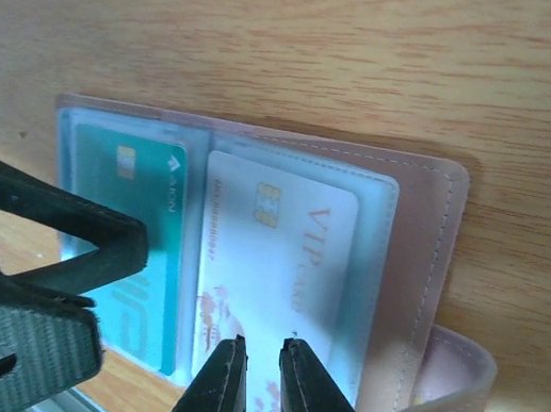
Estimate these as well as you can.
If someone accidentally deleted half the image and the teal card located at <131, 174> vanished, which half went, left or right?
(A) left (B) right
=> (A)
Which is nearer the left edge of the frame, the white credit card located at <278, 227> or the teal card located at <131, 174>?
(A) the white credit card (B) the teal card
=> (B)
